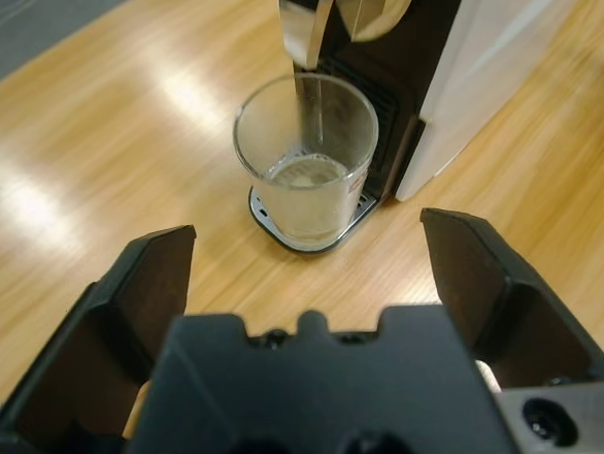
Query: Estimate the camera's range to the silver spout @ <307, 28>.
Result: 117 mm
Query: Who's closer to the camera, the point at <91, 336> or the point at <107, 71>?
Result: The point at <91, 336>
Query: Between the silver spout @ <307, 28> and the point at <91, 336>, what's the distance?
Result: 120 mm
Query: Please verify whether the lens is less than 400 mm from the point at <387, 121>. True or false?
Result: True
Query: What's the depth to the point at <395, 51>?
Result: 135 mm
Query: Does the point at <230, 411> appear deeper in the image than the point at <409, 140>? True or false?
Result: False
